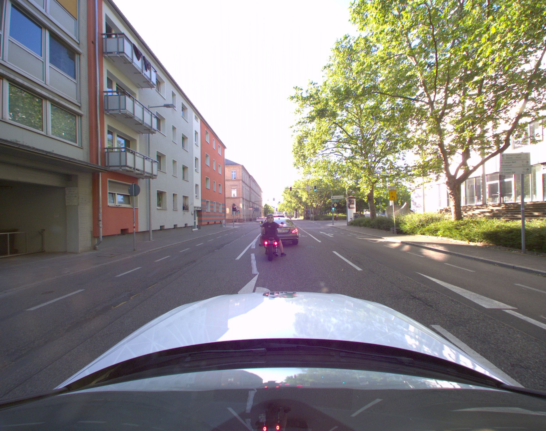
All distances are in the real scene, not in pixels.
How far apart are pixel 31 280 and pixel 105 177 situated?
615 cm

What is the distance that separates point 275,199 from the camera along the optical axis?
171 ft

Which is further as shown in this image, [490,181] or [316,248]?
[490,181]

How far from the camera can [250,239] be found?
44.6ft

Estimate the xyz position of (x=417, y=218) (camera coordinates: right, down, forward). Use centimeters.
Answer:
(909, 25, 1320)

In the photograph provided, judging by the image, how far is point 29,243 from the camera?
8532 mm

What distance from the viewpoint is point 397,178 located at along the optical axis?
756 inches

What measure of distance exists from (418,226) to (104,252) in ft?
56.1

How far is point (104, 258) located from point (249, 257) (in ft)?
19.3

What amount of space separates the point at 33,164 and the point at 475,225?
18.5m

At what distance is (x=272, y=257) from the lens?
22.4 feet

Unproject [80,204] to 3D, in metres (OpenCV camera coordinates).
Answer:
(-8.57, -0.42, 8.91)

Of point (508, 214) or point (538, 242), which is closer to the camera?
point (538, 242)

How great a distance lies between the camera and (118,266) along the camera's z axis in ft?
22.8

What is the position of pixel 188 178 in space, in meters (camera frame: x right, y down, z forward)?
(-8.31, -3.31, 19.20)

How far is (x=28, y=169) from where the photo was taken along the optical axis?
755cm

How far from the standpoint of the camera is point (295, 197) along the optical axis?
70.6m

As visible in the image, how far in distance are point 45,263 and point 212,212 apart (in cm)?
1885

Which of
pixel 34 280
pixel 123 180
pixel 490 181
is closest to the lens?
pixel 34 280

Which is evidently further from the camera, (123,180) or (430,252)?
(123,180)

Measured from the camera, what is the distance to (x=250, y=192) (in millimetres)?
61104

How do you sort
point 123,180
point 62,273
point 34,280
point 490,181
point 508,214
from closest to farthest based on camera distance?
point 34,280 < point 62,273 < point 123,180 < point 508,214 < point 490,181

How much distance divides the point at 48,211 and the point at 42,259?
275 cm
